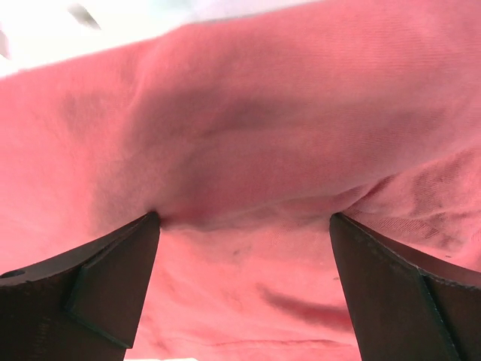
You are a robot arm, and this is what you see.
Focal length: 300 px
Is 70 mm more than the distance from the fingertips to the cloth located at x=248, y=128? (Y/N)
Y
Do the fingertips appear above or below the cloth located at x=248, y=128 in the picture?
below
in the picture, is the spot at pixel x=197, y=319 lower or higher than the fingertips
lower
